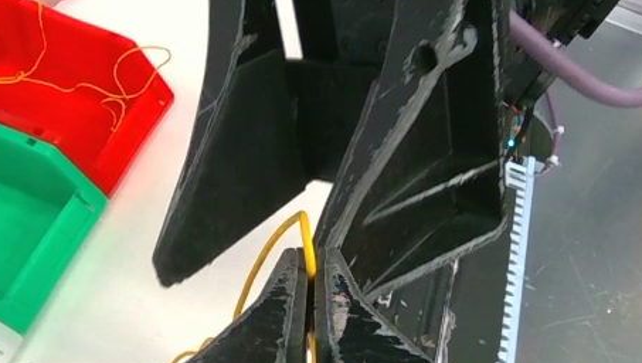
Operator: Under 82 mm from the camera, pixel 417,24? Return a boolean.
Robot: False
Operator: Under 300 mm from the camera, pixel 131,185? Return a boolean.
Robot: False
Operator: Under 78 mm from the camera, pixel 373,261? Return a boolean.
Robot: False
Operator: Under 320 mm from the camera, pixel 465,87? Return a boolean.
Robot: True
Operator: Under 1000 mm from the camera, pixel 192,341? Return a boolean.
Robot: True
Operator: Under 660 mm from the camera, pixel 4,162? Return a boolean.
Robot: True
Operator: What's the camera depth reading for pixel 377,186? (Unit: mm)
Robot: 167
